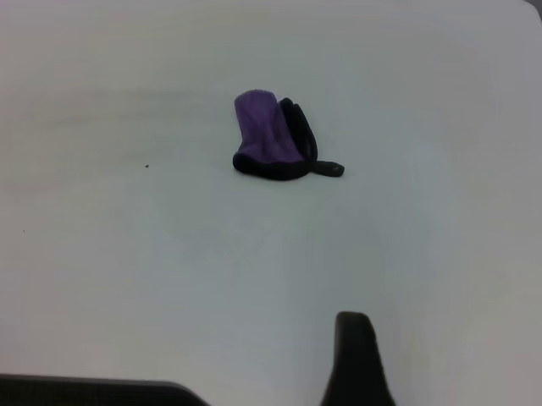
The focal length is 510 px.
1. I need to know: is pixel <204, 311> nearer the camera than pixel <362, 52> is?
Options: No | Yes
Yes
2. What's the camera depth reading for pixel <374, 384>?
Options: 161mm | 98mm
98mm
3. the depth at pixel <530, 340>?
Options: 763mm | 481mm | 1209mm | 303mm
481mm
4. At what distance from the camera does pixel <234, 269> appear?
Options: 525mm | 743mm | 1049mm
525mm
5. how far is it pixel <374, 384> to pixel <296, 184>
Options: 1030mm | 487mm
487mm
6. what depth is pixel <296, 184> at
Options: 127mm | 272mm | 1244mm | 582mm
582mm
7. Estimate how far from the lens pixel <117, 160> is.
Options: 302mm | 606mm
606mm
